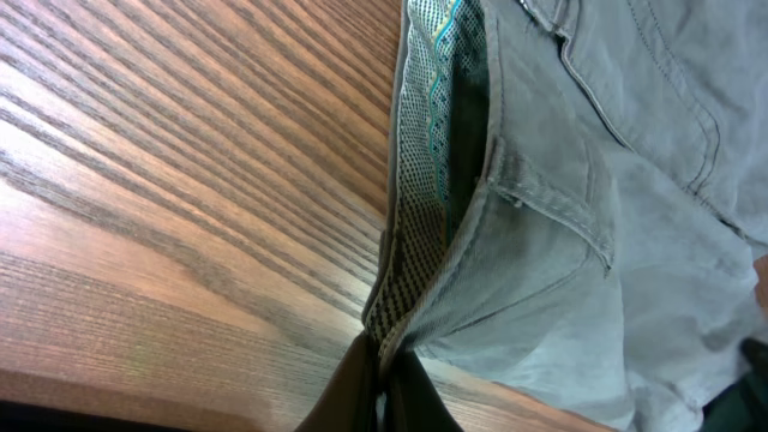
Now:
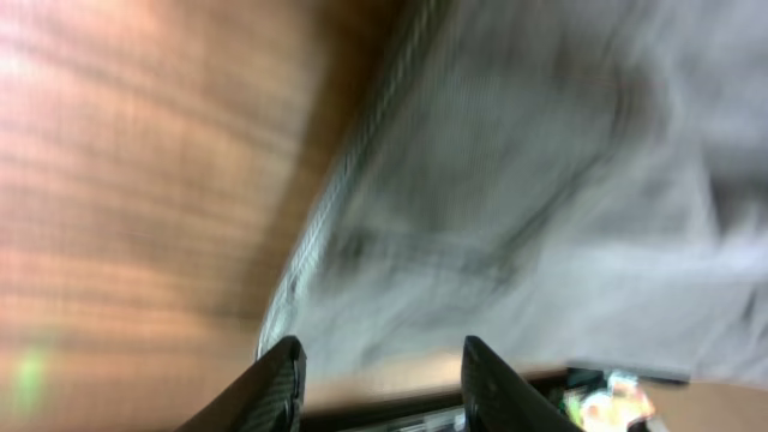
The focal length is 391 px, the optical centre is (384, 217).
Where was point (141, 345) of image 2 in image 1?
[257, 300]
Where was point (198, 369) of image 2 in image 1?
[277, 344]
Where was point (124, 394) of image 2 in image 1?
[224, 357]
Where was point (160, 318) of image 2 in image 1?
[276, 277]
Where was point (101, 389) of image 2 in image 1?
[215, 345]
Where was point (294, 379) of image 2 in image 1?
on the gripper
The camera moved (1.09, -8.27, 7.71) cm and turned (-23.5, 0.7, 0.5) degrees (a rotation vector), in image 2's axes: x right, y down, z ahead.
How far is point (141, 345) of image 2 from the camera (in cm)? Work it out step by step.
Same point in image 1: (257, 300)
Lens distortion: small
Corrected for the turn = (257, 300) rotated by (23.5, -0.7, -0.5) degrees = (252, 138)
Parallax in y = 138 - 345 = -207 px
Pixels from centre = 138 - 217 = -79 px
Depth = (focal length * move down - pixels from centre * move ahead) / parallax = (391 * (-8.27) - (-79) * 7.71) / (-207) = (-3233.57 - (-609.09)) / (-207) = -2624.48 / (-207) = 12.7 cm
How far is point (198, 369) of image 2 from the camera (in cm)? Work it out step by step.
Same point in image 1: (277, 344)
Lens distortion: small
Corrected for the turn = (277, 344) rotated by (23.5, -0.7, -0.5) degrees = (277, 180)
Parallax in y = 180 - 369 = -189 px
Pixels from centre = 180 - 217 = -37 px
Depth = (focal length * move down - pixels from centre * move ahead) / parallax = (391 * (-8.27) - (-37) * 7.71) / (-189) = (-3233.57 - (-285.27)) / (-189) = -2948.3 / (-189) = 15.6 cm
